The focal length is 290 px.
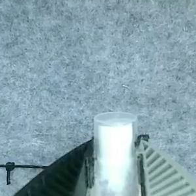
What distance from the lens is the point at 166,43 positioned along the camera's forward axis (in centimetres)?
15.8

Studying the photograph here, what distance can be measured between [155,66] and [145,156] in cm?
6.0

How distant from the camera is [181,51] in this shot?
158mm

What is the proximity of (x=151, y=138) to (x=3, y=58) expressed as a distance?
9.7 centimetres

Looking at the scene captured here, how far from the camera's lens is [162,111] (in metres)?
0.168

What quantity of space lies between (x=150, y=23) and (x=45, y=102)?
0.074 meters

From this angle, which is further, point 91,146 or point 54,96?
point 54,96

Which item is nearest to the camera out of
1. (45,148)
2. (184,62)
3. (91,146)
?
(91,146)

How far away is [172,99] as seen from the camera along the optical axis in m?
0.165

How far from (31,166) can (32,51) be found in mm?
71

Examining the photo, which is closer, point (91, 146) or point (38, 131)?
point (91, 146)

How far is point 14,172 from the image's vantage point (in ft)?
0.614

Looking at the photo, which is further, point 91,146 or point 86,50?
point 86,50

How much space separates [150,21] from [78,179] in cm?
9.2

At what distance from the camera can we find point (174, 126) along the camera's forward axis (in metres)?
0.169

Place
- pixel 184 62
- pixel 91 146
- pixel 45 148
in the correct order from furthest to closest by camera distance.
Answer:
1. pixel 45 148
2. pixel 184 62
3. pixel 91 146

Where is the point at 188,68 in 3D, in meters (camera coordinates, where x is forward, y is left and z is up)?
(0.160, -0.050, 0.016)

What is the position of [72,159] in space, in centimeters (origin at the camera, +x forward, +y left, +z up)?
(12.2, 1.1, -2.5)

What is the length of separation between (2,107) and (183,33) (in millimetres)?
111

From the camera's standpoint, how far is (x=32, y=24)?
0.533 ft

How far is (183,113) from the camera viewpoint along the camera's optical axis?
0.547 feet

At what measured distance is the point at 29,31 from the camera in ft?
0.537

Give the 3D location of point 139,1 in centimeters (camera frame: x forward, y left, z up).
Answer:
(15.4, -2.2, 5.0)
